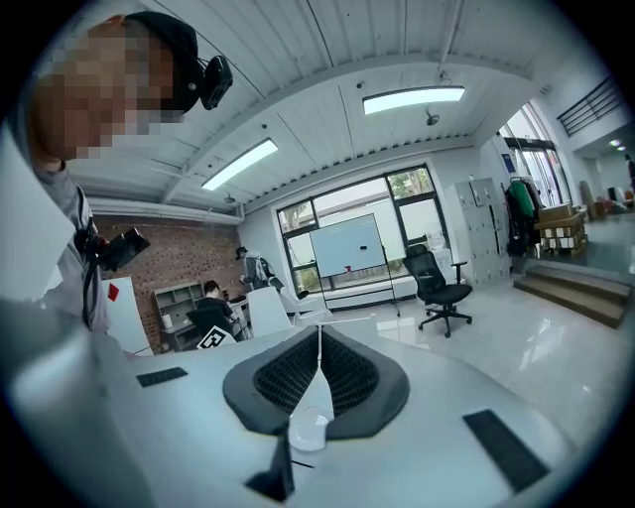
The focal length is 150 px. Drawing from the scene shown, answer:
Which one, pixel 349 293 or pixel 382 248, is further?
pixel 349 293

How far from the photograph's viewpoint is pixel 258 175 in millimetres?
2376

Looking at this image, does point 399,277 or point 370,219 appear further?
point 399,277

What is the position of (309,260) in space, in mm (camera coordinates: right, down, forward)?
(-207, 169, 3436)

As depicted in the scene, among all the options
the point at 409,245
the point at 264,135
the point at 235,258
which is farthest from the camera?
the point at 235,258

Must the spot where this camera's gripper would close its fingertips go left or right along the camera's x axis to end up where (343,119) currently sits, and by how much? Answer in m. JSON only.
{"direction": "right", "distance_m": 0.337}

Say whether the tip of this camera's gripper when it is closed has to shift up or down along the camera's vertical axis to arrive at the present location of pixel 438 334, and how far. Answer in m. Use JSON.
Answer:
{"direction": "down", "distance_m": 0.887}

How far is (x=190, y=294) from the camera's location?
6.665 ft

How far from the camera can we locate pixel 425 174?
249.1 cm

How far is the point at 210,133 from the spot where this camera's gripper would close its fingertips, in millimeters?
2142

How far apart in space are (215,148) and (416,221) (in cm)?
340.2

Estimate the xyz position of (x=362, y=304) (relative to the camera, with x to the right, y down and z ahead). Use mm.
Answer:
(875, 1002, 2797)

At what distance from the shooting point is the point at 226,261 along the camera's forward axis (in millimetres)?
3047

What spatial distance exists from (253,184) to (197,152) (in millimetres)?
1306

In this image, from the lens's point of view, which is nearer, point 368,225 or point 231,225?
point 368,225

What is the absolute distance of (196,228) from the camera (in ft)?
8.193

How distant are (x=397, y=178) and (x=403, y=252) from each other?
5.026ft

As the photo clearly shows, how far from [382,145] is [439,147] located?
116.8 cm

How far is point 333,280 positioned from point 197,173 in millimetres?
3172

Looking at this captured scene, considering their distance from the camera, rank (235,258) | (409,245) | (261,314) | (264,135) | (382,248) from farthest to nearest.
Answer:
(235,258) → (409,245) → (382,248) → (264,135) → (261,314)

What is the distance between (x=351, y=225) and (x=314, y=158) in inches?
52.30

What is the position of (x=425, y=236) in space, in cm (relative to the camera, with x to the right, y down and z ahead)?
(212.4, -32.7, 260.3)

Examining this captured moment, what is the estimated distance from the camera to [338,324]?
2.650 feet

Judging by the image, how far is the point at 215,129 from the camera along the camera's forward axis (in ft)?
3.862

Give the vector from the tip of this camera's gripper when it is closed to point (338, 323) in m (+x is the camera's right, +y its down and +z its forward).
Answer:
(0.126, 0.353, 0.701)

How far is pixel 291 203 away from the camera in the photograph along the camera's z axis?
336.9 centimetres

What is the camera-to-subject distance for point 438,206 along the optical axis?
2438mm
